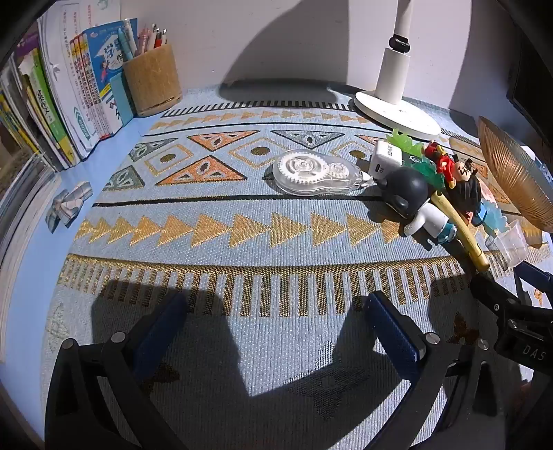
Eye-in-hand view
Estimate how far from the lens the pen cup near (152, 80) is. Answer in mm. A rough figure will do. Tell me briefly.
Close to 241 millimeters.
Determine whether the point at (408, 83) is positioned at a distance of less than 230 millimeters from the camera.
nope
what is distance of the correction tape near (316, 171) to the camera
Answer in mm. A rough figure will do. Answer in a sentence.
The correction tape near (316, 171) sits about 157 millimeters away.
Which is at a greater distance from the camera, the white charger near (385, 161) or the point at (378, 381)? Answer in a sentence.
That's the white charger near (385, 161).
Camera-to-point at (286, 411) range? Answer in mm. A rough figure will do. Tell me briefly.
76 millimeters or so.
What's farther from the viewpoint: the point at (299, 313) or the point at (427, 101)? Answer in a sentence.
The point at (427, 101) is farther.
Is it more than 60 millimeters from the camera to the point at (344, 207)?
yep
